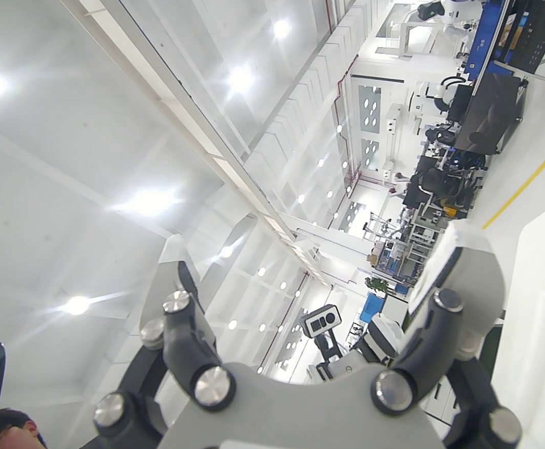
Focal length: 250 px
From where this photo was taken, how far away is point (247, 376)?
6.2 cm
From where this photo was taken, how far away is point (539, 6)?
152.4 cm
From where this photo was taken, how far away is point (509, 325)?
49.6 cm
